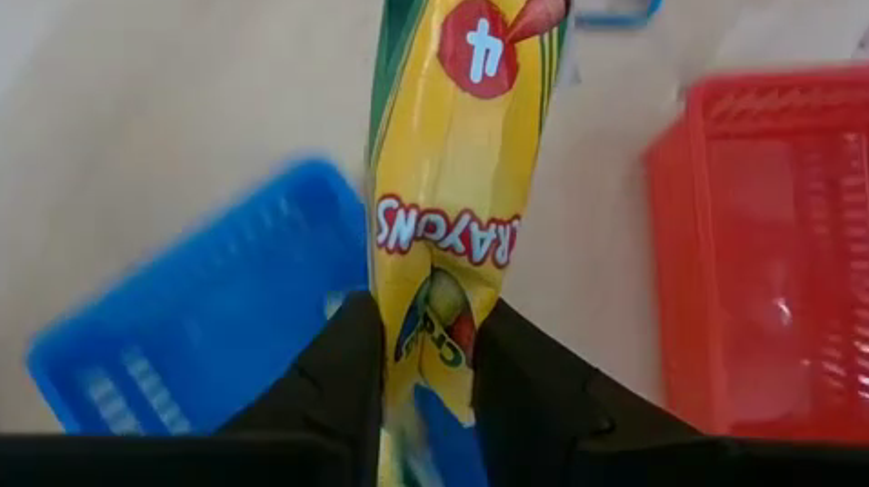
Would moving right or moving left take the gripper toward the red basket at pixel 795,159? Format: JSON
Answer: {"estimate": "right"}
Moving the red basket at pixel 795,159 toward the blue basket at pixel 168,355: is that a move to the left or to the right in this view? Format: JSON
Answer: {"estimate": "left"}
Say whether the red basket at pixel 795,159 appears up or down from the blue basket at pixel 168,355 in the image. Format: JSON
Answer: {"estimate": "up"}
